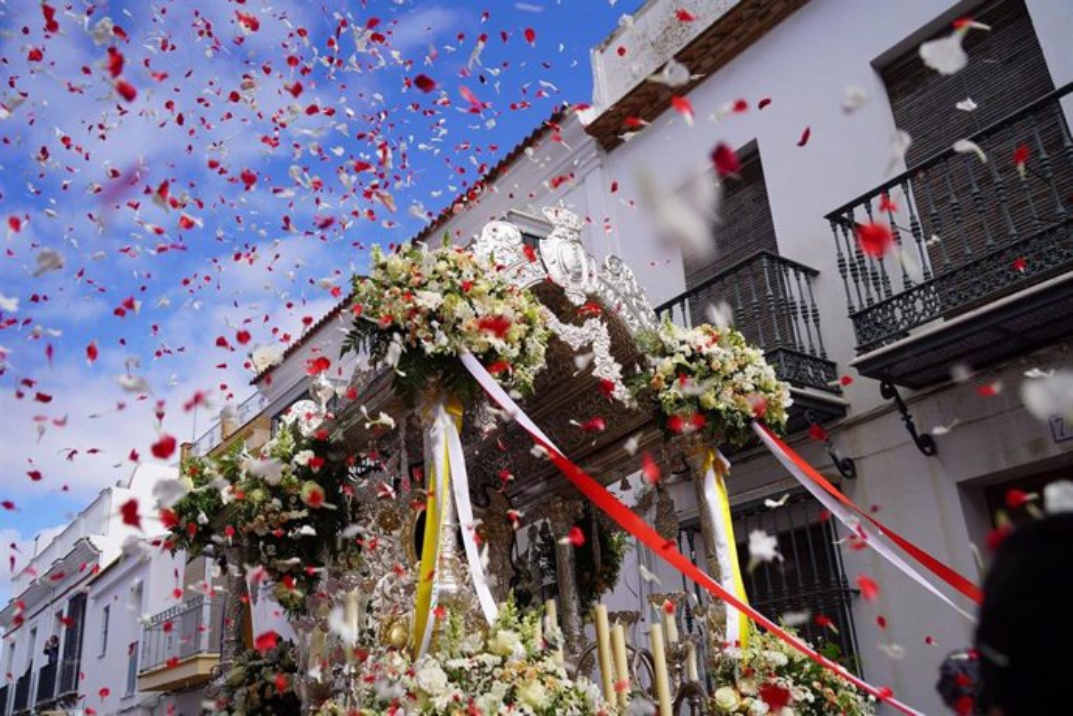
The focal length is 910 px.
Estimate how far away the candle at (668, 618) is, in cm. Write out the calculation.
Opposite edges: (667, 598), (672, 644)
Physical size ≈ 24.7 cm
Size in the image = √((672 − 667)² + (644 − 598)²) = 46 px
Depth = focal length × physical size ÷ size in the image = 910 × 24.7 ÷ 46 = 488.6 cm
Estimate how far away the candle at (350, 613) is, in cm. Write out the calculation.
Opposite edges: (354, 588), (353, 638)
Physical size ≈ 25.5 cm
Size in the image = √((354 − 353)² + (638 − 588)²) = 50 px
Depth = focal length × physical size ÷ size in the image = 910 × 25.5 ÷ 50 = 464.1 cm
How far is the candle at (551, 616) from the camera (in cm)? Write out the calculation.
Opposite edges: (549, 599), (552, 630)
Physical size ≈ 17.1 cm
Size in the image = √((552 − 549)² + (630 − 599)²) = 31 px
Depth = focal length × physical size ÷ size in the image = 910 × 17.1 ÷ 31 = 502.0 cm
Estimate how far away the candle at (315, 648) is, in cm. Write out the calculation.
Opposite edges: (317, 625), (314, 676)
Physical size ≈ 30.4 cm
Size in the image = √((317 − 314)² + (676 − 625)²) = 51 px
Depth = focal length × physical size ÷ size in the image = 910 × 30.4 ÷ 51 = 542.4 cm
